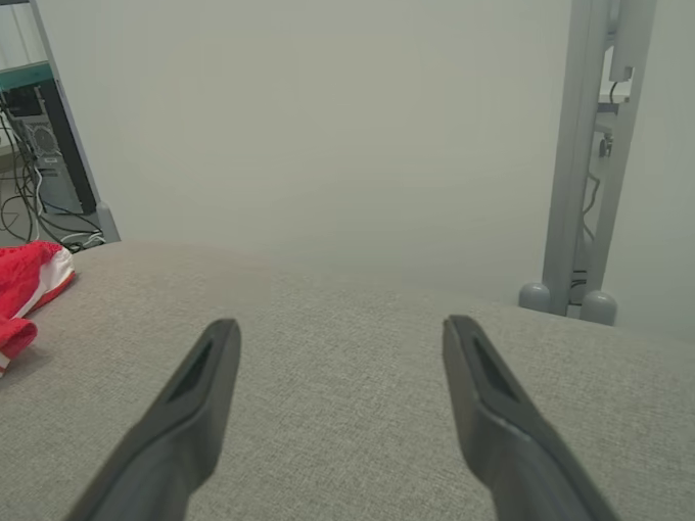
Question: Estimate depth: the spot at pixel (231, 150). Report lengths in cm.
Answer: Maybe 88 cm.

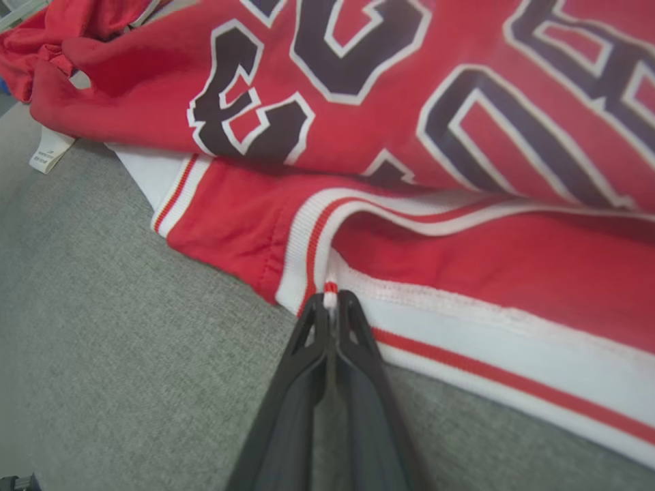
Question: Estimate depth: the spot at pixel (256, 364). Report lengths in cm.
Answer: Maybe 10 cm.

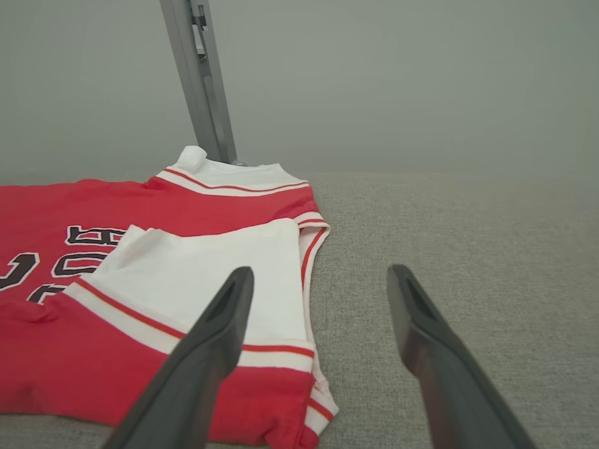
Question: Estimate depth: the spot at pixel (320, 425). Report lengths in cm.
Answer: Maybe 14 cm.

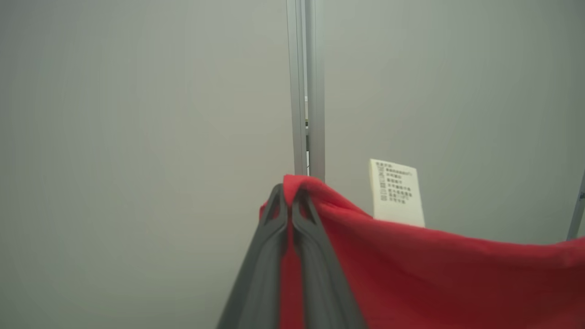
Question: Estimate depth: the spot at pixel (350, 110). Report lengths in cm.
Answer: Maybe 53 cm.

